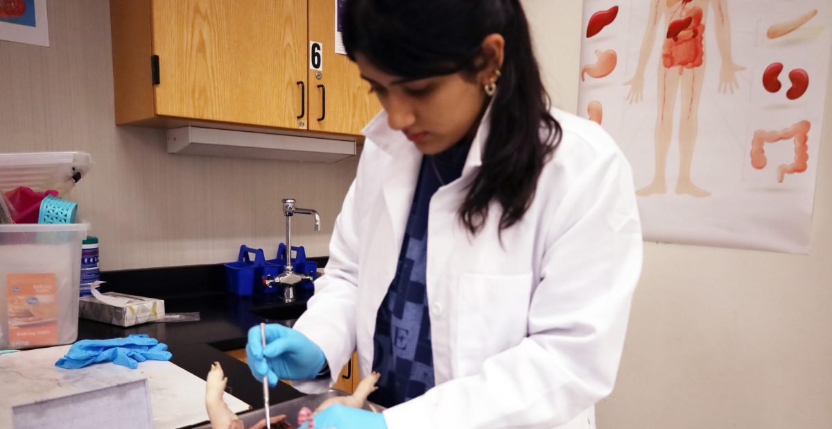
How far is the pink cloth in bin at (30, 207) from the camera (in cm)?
131.2
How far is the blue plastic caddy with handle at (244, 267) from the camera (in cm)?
202.1
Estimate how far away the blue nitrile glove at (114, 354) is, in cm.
121.4
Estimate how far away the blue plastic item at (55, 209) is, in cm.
130.0
